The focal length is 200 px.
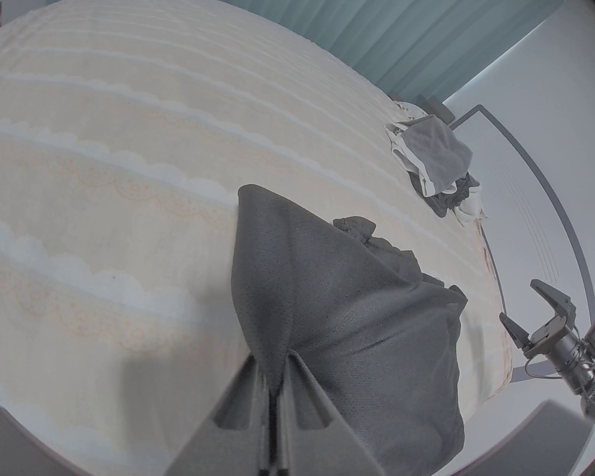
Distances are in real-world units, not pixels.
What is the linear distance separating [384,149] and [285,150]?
28.6cm

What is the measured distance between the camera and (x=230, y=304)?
0.325 ft

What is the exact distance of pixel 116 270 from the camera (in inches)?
2.86

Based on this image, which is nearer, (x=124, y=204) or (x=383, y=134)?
(x=124, y=204)

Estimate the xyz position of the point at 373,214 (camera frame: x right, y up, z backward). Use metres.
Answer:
(0.088, 0.027, -0.226)

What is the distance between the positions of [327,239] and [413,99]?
1.894 meters

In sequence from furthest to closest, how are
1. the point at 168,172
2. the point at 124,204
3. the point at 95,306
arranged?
the point at 168,172 → the point at 124,204 → the point at 95,306

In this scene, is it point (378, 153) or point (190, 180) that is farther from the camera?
point (378, 153)

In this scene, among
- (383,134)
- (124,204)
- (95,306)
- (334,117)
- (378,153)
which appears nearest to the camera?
(95,306)

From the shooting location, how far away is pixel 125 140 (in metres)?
0.100

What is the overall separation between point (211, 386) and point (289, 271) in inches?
2.96

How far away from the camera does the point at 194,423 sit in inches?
2.48

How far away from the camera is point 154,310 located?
7.6cm

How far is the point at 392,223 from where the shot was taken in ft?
0.809

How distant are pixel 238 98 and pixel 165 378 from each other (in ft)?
0.823

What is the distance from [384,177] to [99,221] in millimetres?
341

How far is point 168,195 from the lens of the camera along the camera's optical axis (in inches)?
4.10

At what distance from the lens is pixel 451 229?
1.496 feet

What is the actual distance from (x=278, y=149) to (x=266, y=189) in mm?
55

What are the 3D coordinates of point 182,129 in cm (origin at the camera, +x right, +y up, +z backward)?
(-8.7, 8.7, -13.0)

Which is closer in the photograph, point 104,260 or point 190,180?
point 104,260

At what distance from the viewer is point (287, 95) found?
253mm

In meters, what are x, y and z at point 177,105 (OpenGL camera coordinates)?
(-0.101, 0.119, -0.137)
